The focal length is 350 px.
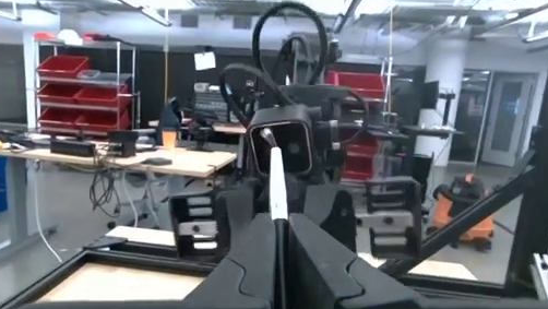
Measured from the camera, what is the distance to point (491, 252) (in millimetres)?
3066

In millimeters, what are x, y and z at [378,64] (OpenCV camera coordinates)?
(1291, -1113, 4573)

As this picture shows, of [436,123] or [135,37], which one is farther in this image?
[135,37]

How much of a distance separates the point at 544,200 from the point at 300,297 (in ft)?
1.980

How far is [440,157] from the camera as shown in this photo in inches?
166.81

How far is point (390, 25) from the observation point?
4.599m

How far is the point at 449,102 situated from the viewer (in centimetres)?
378.1

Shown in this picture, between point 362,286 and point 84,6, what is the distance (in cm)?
574.0

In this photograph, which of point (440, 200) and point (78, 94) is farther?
point (78, 94)

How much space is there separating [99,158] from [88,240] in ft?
3.327

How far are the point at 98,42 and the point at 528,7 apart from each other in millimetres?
5433

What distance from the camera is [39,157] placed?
1.876m

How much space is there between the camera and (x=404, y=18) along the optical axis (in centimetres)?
462.6

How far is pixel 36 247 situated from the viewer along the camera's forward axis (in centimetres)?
241.0

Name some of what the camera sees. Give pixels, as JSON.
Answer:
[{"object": "brush", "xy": [275, 194]}]

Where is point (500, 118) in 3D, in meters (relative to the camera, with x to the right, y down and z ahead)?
(2.817, -0.442, 4.617)

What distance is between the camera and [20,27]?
4.636 m

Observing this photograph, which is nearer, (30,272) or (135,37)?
(30,272)
